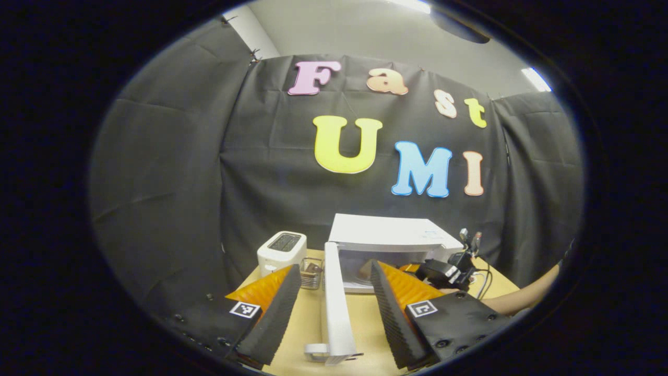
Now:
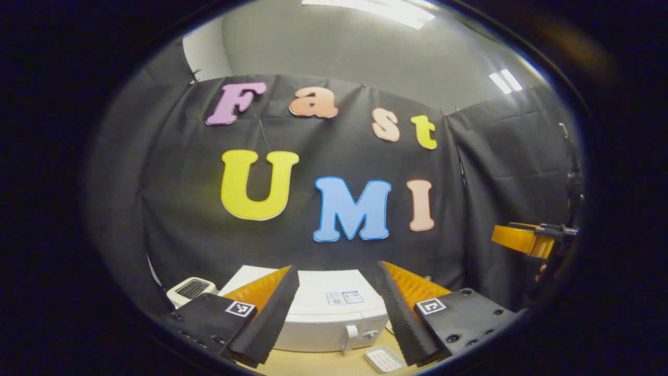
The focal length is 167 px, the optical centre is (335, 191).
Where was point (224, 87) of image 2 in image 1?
[298, 64]
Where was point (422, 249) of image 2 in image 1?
[473, 211]
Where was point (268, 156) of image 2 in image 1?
[356, 122]
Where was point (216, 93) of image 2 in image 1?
[290, 69]
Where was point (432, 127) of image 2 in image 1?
[482, 109]
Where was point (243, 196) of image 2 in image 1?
[336, 153]
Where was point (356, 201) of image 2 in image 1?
[425, 163]
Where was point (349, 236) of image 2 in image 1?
[419, 192]
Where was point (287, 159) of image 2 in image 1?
[373, 125]
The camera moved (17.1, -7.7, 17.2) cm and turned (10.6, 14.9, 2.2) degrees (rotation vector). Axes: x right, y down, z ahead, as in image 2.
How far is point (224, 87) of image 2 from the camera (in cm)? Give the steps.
In image 1: (298, 64)
Lens distortion: too large to triangulate
Depth ≈ 64.4 cm
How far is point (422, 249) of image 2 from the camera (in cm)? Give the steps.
In image 1: (473, 211)
Lens distortion: too large to triangulate
Depth ≈ 78.6 cm
